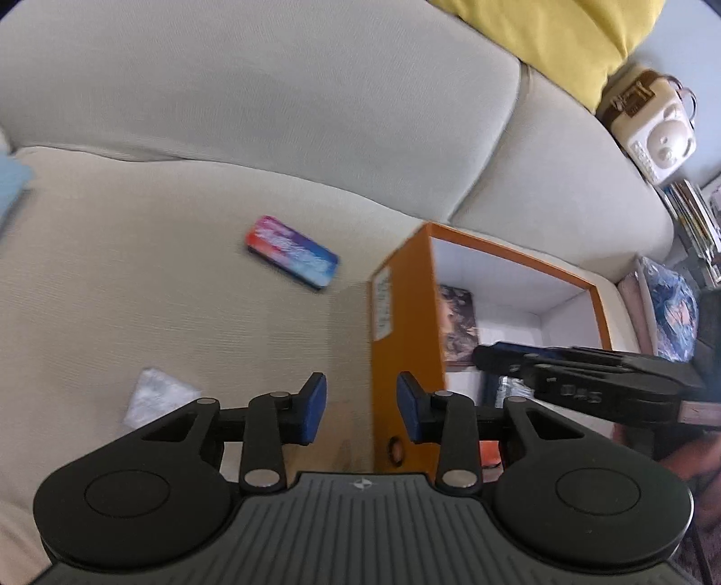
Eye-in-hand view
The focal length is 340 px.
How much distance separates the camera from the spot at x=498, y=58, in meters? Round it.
0.34 m
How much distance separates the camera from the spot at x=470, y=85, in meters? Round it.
0.36 m
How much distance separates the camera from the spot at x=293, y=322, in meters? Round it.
0.29 m
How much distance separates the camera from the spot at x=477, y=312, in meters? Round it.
0.39 m
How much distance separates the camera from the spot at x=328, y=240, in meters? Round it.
0.36 m
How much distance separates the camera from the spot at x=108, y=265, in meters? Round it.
0.23 m
